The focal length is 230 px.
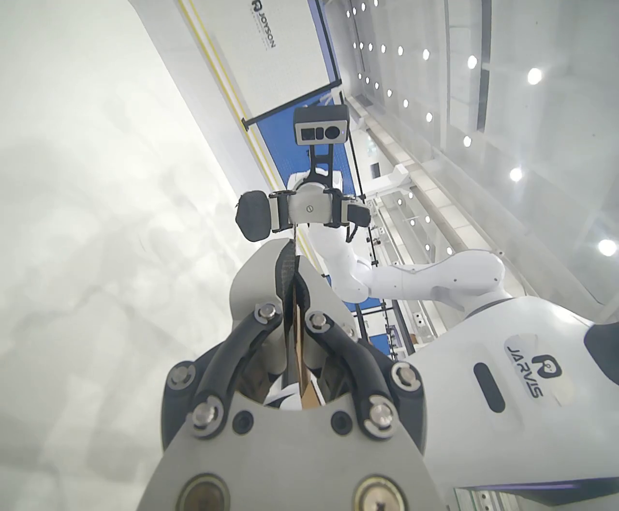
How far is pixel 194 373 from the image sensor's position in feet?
0.240

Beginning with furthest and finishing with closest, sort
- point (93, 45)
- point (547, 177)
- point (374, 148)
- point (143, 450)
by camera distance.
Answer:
1. point (374, 148)
2. point (547, 177)
3. point (93, 45)
4. point (143, 450)

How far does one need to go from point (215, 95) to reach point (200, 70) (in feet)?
0.818

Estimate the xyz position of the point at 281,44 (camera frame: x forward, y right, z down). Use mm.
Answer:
(2141, -141, -2087)

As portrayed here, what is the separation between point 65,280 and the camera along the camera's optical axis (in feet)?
0.647

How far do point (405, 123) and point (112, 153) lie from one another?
7.368 metres

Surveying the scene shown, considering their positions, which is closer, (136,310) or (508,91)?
(136,310)

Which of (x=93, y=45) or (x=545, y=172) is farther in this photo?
(x=545, y=172)

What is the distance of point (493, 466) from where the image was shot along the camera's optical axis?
281mm

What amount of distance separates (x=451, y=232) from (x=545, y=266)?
5.886 ft

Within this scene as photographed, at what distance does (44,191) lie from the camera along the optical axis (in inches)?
7.63

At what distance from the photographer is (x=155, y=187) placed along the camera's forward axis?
0.338 m

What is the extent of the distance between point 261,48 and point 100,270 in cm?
285.5

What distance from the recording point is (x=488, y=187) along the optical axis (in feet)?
13.870

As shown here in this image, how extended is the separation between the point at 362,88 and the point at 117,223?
8.589m

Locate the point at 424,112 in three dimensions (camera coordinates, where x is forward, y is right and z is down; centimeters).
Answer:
(520.4, 300.7, -341.3)

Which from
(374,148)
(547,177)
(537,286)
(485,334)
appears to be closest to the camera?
(485,334)

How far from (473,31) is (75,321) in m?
5.778

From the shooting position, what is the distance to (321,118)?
0.260m

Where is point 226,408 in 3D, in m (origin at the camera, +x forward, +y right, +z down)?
(0.060, -0.018, 0.039)

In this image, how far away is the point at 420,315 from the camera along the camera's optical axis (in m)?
4.944

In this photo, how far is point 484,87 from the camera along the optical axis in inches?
141.89
